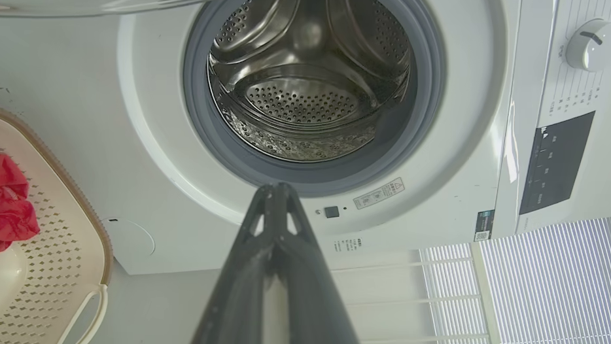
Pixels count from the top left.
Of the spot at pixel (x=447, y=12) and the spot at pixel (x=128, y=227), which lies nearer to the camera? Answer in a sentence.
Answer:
Of the spot at pixel (x=447, y=12) and the spot at pixel (x=128, y=227), the shallower in depth is the spot at pixel (x=447, y=12).
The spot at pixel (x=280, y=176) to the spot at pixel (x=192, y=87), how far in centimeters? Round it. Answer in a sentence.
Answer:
The real-world distance between the spot at pixel (x=280, y=176) and the spot at pixel (x=192, y=87) is approximately 20 cm.
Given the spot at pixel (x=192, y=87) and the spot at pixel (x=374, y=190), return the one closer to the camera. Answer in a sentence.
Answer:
Looking at the spot at pixel (x=192, y=87) and the spot at pixel (x=374, y=190), the camera sits closer to the spot at pixel (x=192, y=87).
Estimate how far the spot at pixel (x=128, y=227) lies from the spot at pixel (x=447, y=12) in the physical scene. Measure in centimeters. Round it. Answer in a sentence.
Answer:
As the crow flies, the spot at pixel (x=447, y=12) to the spot at pixel (x=128, y=227) is 61 cm.
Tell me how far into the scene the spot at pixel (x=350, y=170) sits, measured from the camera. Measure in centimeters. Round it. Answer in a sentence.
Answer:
From the viewpoint of this photo, the spot at pixel (x=350, y=170) is 52 cm away.
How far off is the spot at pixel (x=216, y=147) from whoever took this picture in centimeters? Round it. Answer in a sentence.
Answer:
Measured from the camera, the spot at pixel (x=216, y=147) is 49 cm away.
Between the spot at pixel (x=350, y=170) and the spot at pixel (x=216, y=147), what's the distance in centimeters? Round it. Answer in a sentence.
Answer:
The spot at pixel (x=350, y=170) and the spot at pixel (x=216, y=147) sit about 22 cm from each other.
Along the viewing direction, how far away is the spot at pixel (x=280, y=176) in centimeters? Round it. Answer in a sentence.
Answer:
The photo places the spot at pixel (x=280, y=176) at a depth of 53 cm.
